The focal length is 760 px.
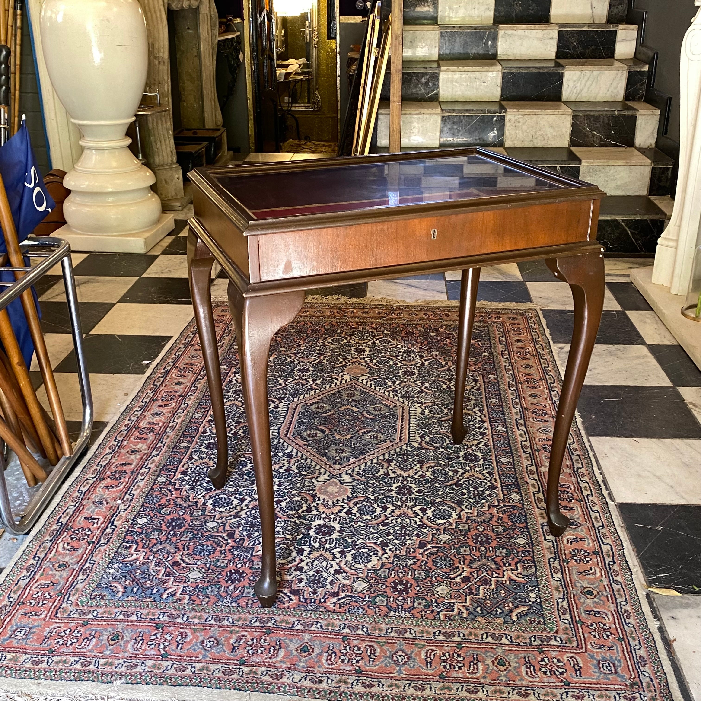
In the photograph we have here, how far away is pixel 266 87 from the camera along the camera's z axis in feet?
24.8

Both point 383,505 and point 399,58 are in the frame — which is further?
point 399,58

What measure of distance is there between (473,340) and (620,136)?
6.72 feet

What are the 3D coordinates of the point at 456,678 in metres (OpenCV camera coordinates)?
(0.20, 0.63, 1.46)

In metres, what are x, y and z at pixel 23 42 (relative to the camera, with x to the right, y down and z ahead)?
(-1.93, -1.81, 4.49)

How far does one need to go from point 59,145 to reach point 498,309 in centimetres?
283

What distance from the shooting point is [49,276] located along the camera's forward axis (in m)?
3.67

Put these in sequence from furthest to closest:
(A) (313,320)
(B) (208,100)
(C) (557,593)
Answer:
1. (B) (208,100)
2. (A) (313,320)
3. (C) (557,593)

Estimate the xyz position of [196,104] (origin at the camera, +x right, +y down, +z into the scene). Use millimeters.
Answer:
(-1247, -1989, 6160)

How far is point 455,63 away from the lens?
457 centimetres

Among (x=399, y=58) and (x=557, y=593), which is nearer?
(x=557, y=593)

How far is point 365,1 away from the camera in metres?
6.56

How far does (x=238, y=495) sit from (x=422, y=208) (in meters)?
0.99

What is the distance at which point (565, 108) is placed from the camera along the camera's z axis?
167 inches

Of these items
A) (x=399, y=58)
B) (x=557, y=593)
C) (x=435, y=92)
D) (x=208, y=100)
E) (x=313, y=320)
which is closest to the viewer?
(x=557, y=593)

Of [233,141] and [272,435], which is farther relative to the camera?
[233,141]

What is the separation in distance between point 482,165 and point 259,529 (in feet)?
3.40

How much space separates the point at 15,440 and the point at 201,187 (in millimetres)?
803

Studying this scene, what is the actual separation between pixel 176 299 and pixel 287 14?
5310 mm

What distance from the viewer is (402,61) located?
3.94 metres

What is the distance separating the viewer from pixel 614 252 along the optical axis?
3.92 meters

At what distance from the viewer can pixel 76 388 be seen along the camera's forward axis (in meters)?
2.58

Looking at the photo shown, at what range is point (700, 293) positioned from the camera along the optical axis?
3059 millimetres
